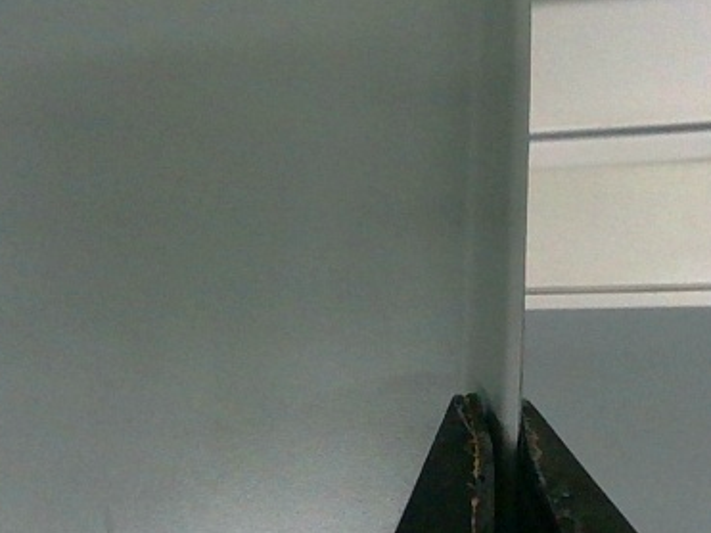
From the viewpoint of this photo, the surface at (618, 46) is 56.3 centimeters away.
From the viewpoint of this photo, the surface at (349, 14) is 12.4 centimeters away.
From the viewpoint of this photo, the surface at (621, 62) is 56.0 centimeters away.
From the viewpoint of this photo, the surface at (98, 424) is 12.0 centimeters away.
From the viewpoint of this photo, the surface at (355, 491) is 10.6 centimeters away.
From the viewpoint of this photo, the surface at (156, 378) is 11.9 centimeters away.
